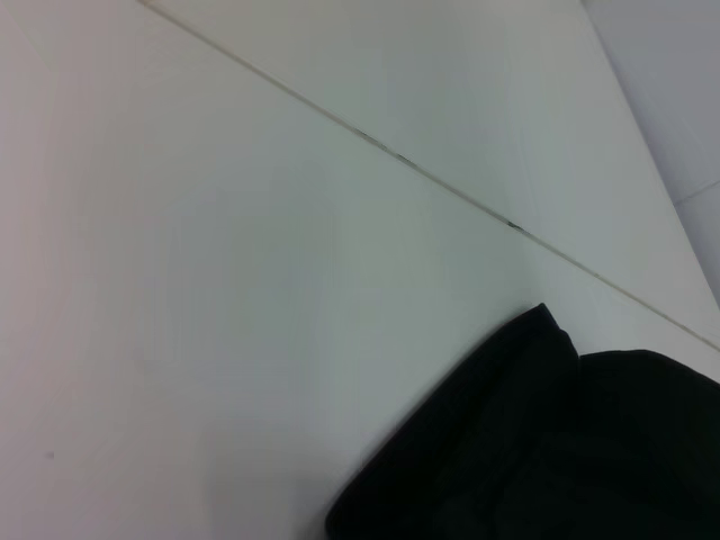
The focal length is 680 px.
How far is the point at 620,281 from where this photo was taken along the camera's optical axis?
1.719 feet

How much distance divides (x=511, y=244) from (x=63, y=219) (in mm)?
275

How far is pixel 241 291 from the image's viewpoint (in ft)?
0.737

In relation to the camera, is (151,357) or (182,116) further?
(182,116)

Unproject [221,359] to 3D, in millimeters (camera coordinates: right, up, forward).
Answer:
(-39, -26, 206)

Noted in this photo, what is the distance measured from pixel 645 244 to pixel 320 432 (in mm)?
488

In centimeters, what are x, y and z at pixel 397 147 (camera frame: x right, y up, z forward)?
(2.3, 6.3, 34.6)

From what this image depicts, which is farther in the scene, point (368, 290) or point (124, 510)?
point (368, 290)

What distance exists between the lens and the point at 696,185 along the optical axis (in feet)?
2.633

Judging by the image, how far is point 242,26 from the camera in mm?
290

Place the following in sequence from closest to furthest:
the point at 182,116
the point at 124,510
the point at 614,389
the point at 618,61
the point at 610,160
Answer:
the point at 124,510 → the point at 182,116 → the point at 614,389 → the point at 610,160 → the point at 618,61

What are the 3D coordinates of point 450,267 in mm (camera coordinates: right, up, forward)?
(48, 3, 336)

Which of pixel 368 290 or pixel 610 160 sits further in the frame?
pixel 610 160

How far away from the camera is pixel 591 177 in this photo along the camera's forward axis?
0.586 meters

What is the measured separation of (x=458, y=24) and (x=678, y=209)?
1.464 ft

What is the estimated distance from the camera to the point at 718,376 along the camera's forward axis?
0.614 m

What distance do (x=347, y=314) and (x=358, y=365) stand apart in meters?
0.020

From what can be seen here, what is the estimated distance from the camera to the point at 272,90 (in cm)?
28.6

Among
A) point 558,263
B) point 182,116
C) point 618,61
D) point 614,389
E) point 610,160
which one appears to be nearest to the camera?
point 182,116

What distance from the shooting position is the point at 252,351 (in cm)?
21.7

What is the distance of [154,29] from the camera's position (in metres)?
0.248

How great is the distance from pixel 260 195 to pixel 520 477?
0.155m
